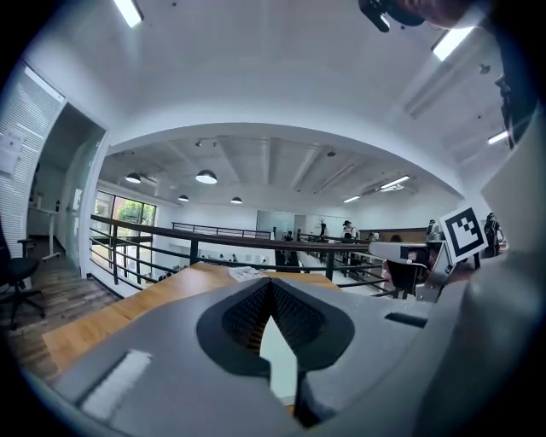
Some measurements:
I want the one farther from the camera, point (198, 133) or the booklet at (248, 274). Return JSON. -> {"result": "point (198, 133)"}
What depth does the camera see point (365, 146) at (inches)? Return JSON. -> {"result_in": 48.9}
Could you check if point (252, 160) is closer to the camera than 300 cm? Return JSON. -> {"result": false}
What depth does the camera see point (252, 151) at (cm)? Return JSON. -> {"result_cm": 419.5}
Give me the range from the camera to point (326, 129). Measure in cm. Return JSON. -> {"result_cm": 118.0}
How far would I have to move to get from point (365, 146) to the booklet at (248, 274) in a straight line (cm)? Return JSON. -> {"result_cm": 183.1}
